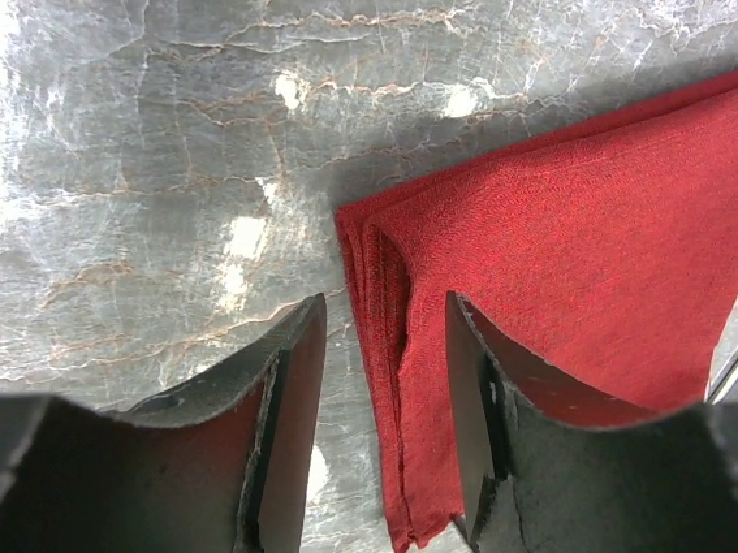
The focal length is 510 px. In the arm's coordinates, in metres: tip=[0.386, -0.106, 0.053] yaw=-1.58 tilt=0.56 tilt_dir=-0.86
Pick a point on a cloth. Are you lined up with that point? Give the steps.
Cloth: pixel (604, 237)
Spot straight below the gripper: (335, 243)
Gap right in the picture ≈ 0.130 m
Gap up in the picture ≈ -0.027 m
Picture right, in the arm's axes = (cos(yaw), sin(yaw)) = (cos(-1.58), sin(-1.58)) = (-0.009, -1.000)
Picture up, in the arm's axes = (-sin(yaw), cos(yaw)) = (1.000, -0.009)
Move = gap right × picture right + gap up × picture up = 0.130 × (-0.009, -1.000) + (-0.027) × (1.000, -0.009) = (-0.028, -0.130) m
Goal = tip + move = (0.386, -0.106) + (-0.028, -0.130) = (0.358, -0.236) m
Length of the move = √((-0.028)² + (-0.130)²) = 0.133 m
Lined up (within 0.02 m)? 0.133 ≥ 0.02, so no
